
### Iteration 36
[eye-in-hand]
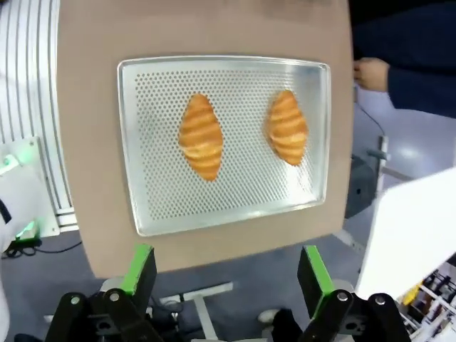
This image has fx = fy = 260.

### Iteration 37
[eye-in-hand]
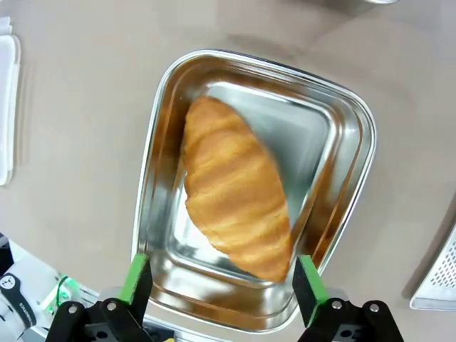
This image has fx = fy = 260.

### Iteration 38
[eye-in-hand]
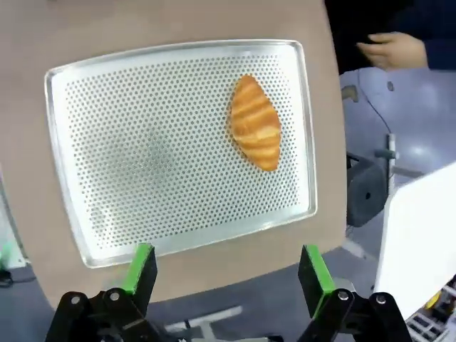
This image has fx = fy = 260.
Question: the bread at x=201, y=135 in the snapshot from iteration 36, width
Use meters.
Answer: Around 0.071 m

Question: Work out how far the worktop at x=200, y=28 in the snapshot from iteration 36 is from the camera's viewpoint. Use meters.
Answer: Around 0.393 m

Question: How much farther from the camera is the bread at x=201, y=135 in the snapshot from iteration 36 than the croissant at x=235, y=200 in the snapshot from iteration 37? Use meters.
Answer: 0.242 m

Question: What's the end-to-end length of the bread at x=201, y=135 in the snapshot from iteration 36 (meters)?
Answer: Around 0.139 m

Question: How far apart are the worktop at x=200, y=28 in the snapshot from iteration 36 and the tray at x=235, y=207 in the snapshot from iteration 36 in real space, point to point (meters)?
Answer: Around 0.341 m

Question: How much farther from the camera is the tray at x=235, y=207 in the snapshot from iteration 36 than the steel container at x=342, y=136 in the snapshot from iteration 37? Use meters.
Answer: 0.340 m

